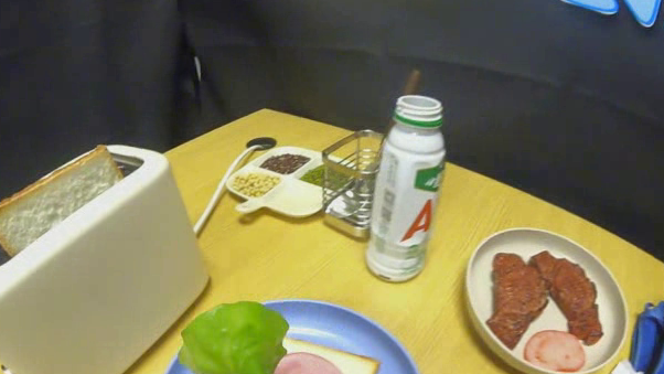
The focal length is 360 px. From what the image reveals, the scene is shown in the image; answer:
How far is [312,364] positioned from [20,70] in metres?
0.885

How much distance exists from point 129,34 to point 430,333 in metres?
0.956

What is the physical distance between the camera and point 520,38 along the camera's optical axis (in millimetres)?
477

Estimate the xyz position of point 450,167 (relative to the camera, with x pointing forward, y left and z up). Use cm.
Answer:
(63.0, -21.4, 4.7)

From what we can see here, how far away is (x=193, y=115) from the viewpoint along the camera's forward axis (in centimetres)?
100.5

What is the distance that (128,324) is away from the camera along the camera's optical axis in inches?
9.14

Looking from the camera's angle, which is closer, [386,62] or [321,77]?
[386,62]

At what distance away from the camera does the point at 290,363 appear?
245mm

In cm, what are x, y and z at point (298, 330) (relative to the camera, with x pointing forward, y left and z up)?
(29.0, 2.6, -14.2)

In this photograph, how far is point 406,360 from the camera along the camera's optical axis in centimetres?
25.1

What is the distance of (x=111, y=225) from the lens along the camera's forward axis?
208 mm

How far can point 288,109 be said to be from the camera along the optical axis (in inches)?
33.00

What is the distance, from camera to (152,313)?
257 mm

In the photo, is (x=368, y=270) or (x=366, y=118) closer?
(x=368, y=270)

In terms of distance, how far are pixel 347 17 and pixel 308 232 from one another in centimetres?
47.8

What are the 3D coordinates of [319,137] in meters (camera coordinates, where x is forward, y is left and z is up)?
(0.741, 0.023, 0.118)

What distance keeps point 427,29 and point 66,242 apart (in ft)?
2.034

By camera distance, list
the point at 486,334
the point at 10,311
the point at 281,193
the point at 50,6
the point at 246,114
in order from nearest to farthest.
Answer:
the point at 10,311
the point at 486,334
the point at 281,193
the point at 50,6
the point at 246,114

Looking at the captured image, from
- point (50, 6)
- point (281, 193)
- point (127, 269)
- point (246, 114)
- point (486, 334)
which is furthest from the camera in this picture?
point (246, 114)

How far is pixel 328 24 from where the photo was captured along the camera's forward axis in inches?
25.73

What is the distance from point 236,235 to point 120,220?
0.226 m

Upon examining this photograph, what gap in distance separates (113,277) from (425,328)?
0.280 metres

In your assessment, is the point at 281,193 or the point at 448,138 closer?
the point at 281,193
